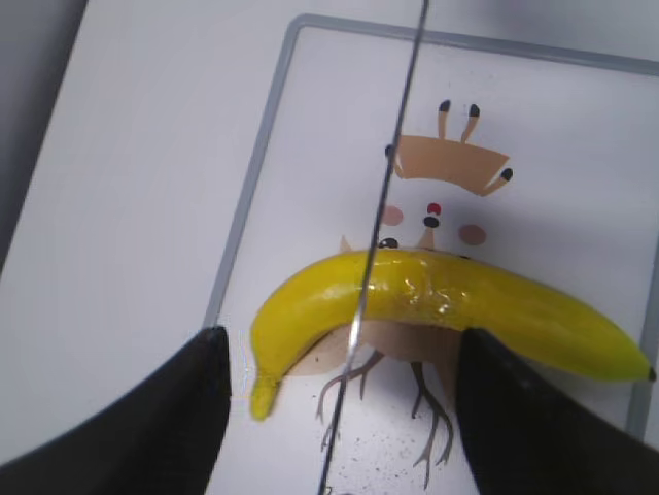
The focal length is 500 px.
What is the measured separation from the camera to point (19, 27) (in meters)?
0.334

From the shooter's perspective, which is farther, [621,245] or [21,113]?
[21,113]

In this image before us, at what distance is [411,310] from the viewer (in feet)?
0.784

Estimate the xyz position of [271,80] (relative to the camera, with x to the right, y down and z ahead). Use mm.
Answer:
(-38, -91, 311)

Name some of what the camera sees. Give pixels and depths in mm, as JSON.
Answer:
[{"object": "thin blade", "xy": [386, 185], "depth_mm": 283}, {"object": "banana", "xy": [443, 298], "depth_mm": 236}]

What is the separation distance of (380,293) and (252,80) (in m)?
0.161

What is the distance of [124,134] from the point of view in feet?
1.078

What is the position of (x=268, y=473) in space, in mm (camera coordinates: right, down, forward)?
(-34, 130, 271)

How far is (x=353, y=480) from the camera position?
26.2cm

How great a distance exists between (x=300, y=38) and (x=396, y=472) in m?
0.252

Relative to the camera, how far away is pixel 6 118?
340mm

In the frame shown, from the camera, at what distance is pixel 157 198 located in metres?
0.316

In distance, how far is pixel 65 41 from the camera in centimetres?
36.8

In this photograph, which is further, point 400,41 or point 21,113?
point 21,113

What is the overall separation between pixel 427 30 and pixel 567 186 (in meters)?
0.119

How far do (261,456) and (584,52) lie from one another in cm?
27.9

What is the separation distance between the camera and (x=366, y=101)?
0.969 ft

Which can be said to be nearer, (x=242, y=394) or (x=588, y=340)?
(x=588, y=340)
